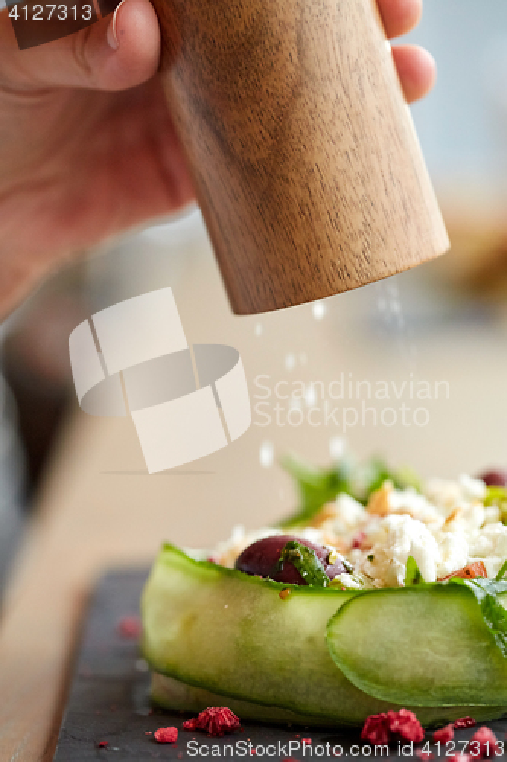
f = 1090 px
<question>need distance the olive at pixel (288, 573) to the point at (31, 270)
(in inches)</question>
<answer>4.8 inches.</answer>
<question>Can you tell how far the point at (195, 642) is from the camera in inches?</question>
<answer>9.4 inches.</answer>
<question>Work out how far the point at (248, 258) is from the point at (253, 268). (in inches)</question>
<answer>0.1 inches.</answer>
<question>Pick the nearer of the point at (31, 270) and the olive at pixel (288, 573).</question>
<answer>The olive at pixel (288, 573).</answer>
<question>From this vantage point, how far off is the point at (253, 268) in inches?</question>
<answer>8.9 inches.</answer>
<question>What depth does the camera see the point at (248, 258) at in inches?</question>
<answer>8.8 inches.</answer>
